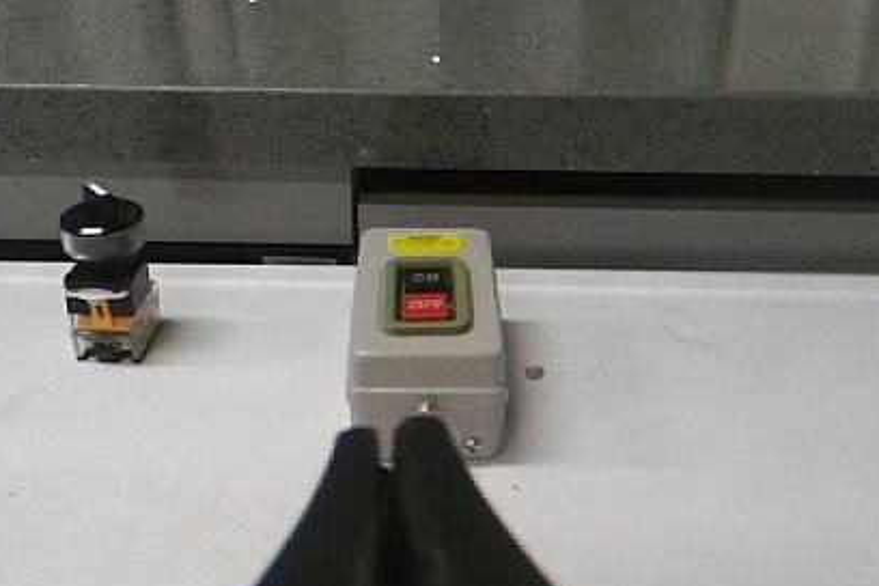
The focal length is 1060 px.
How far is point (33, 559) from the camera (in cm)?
35.9
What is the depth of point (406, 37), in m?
0.567
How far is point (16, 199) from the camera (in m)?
0.537
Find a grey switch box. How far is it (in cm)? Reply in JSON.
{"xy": [427, 356], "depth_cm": 37.7}
